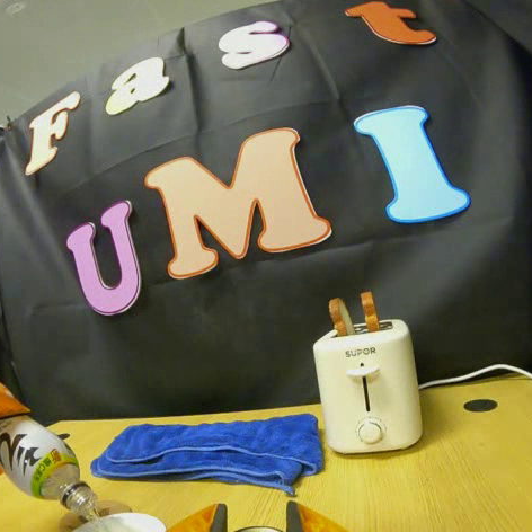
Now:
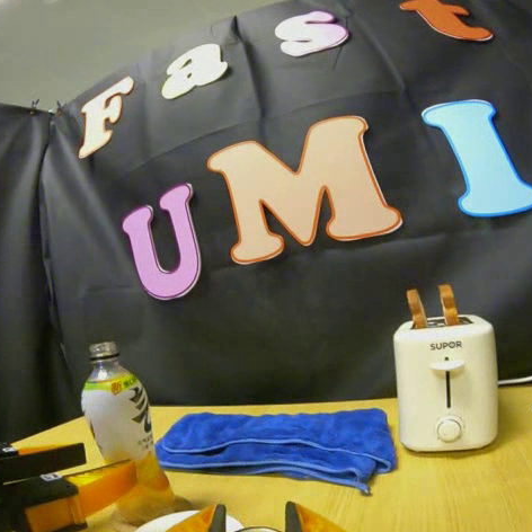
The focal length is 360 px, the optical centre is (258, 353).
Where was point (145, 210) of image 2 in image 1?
[88, 227]
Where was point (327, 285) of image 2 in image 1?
[260, 296]
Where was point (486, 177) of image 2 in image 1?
[414, 183]
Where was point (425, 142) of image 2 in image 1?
[356, 151]
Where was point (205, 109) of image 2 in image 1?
[146, 125]
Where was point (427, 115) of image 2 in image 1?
[359, 124]
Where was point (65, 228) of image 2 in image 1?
[12, 246]
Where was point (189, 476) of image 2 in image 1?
[131, 483]
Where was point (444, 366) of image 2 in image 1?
[360, 372]
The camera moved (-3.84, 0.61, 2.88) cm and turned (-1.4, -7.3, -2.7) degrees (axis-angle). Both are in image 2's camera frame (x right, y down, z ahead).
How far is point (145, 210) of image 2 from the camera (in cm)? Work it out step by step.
Same point in image 1: (88, 227)
Lens distortion: too large to triangulate
Depth ~ 104.4 cm
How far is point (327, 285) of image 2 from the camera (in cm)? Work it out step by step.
Same point in image 1: (260, 296)
Lens distortion: too large to triangulate
Depth ~ 77.9 cm
